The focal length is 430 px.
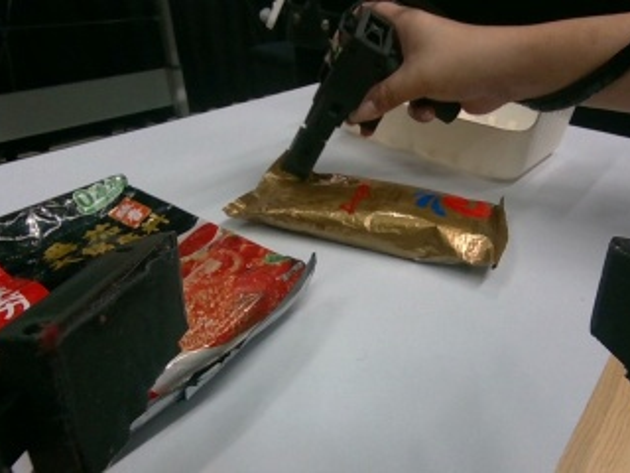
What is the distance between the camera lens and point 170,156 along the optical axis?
440 millimetres

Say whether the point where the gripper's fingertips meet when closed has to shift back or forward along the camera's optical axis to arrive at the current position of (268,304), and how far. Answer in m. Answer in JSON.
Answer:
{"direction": "forward", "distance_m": 0.102}

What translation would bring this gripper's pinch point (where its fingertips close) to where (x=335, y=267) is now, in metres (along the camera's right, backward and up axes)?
(-0.004, -0.174, -0.013)

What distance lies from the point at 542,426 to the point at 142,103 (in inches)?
75.34

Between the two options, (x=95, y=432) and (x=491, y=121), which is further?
(x=491, y=121)

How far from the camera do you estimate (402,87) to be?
30.3cm

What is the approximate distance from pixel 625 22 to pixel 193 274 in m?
0.299

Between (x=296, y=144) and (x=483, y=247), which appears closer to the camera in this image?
(x=483, y=247)

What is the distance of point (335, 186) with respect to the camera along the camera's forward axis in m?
0.326

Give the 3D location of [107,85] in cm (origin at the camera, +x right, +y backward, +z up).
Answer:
(-78.4, -168.0, 57.1)

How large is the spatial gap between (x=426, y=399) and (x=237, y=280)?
0.353 feet

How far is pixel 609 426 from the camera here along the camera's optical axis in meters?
0.184

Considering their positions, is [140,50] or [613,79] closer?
[613,79]

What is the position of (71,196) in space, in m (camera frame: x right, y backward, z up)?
(-0.168, -0.310, 0.028)

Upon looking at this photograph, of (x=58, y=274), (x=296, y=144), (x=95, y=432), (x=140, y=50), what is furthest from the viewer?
(x=140, y=50)

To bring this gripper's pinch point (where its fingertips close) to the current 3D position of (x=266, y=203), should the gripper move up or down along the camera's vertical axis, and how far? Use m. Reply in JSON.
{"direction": "up", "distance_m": 0.031}

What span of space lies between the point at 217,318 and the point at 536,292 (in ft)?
0.633

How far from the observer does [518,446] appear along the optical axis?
17.7 centimetres

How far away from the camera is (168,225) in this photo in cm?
29.1

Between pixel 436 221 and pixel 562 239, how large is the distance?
0.355 feet

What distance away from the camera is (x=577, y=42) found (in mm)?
258

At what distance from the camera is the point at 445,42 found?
28.7 centimetres

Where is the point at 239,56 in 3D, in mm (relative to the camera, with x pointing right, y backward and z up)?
(-417, -2409, 1000)

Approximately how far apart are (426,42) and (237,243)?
190 millimetres

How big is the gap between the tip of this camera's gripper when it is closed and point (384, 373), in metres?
0.119

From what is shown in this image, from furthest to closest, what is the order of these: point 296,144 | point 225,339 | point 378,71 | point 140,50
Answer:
point 140,50 → point 296,144 → point 378,71 → point 225,339

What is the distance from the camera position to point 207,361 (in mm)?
185
